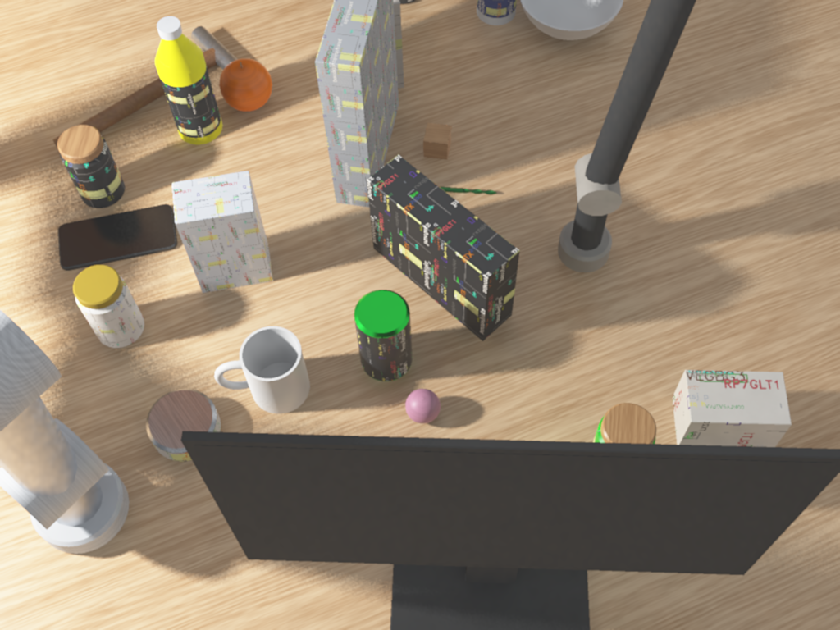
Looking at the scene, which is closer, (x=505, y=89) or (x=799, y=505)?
(x=799, y=505)

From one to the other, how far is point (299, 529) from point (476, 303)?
398 millimetres

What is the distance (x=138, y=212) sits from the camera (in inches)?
55.25

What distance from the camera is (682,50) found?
1550mm

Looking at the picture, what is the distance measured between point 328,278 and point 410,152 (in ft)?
0.785

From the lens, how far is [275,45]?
61.83 inches

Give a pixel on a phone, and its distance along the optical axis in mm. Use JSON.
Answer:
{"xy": [116, 237], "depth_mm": 1383}

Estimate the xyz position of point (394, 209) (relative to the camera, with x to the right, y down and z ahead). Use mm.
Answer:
(-32, -130, 1240)

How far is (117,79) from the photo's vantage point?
5.055 feet

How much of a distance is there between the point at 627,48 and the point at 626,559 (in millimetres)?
861

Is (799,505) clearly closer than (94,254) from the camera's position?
Yes

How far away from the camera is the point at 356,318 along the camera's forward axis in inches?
46.56

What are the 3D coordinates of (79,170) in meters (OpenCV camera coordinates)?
(-0.452, -0.192, 1.337)

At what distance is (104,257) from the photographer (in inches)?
53.80

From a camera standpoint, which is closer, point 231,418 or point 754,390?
point 754,390

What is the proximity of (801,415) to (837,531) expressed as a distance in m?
0.147

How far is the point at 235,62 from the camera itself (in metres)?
1.460

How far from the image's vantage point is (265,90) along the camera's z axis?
146.5cm

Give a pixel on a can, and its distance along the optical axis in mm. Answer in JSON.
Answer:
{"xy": [178, 418], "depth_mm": 1215}
